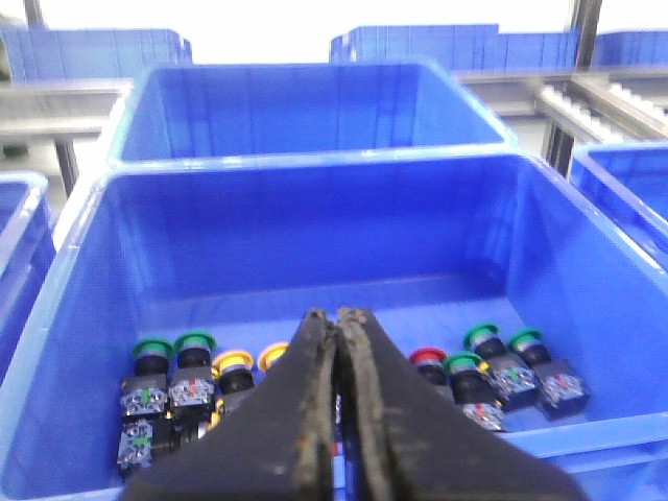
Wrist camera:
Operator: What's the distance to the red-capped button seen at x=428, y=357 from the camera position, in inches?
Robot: ~18.5 inches
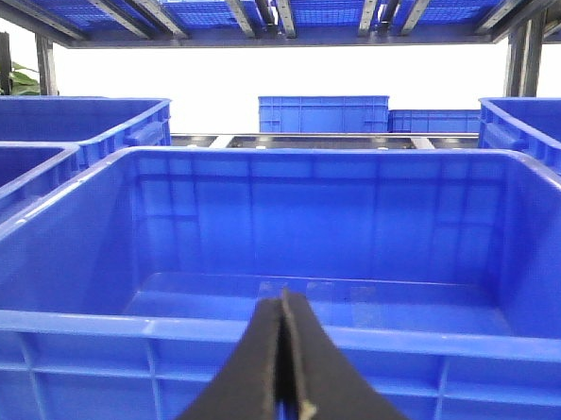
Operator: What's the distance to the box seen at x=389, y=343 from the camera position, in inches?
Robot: ~8.4 inches
